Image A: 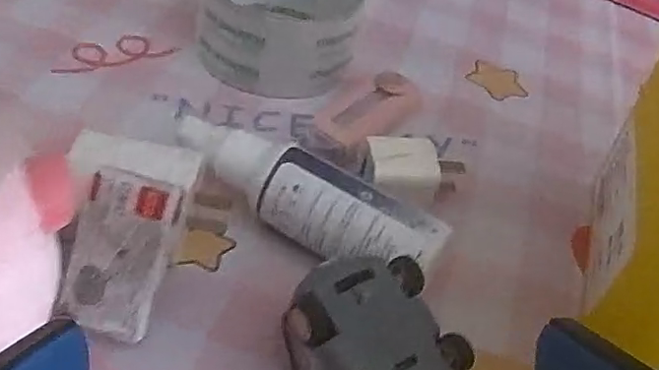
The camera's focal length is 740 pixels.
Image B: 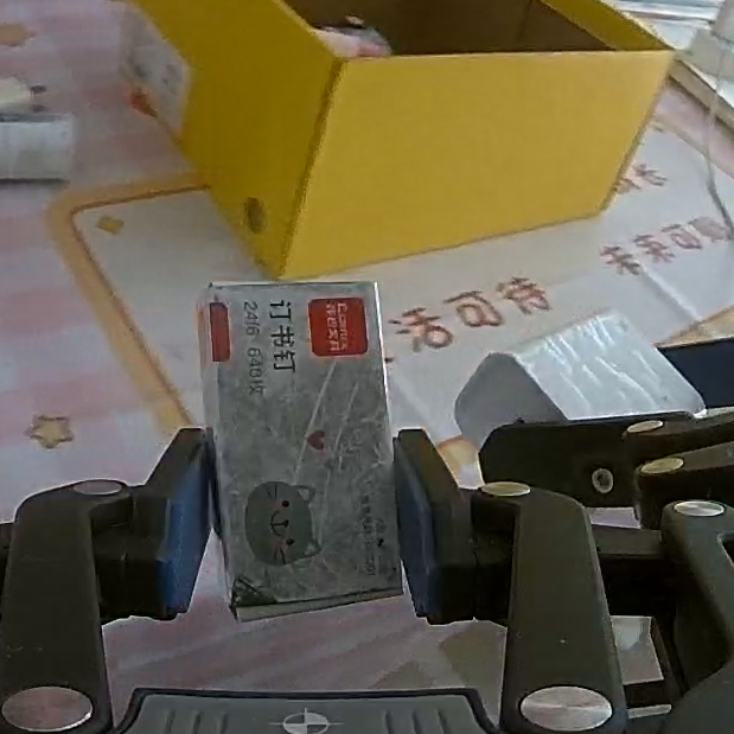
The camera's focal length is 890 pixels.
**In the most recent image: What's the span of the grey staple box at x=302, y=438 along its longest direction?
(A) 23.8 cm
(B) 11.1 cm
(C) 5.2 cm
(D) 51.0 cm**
C

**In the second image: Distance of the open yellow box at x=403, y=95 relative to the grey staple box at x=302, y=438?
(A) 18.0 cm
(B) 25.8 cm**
B

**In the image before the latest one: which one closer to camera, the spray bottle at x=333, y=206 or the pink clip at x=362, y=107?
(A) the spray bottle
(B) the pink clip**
A

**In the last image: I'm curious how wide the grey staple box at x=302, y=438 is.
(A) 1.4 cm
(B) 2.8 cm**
B

